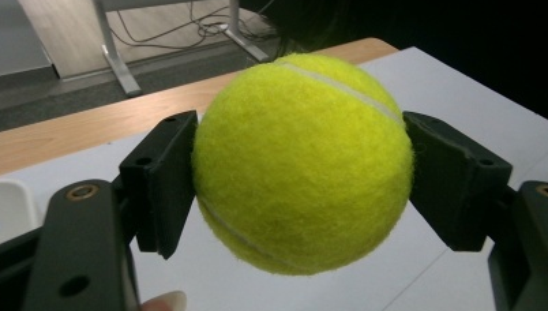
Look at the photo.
What depth would a depth sensor at the camera report for the spot at (416, 87)? Answer: The spot at (416, 87) sits about 51.0 centimetres away.
At what distance from the camera does the ball near (303, 163) appear? If it isn't there, say "not visible". Answer: 7.4 centimetres from the camera.
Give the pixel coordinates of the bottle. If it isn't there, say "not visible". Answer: not visible
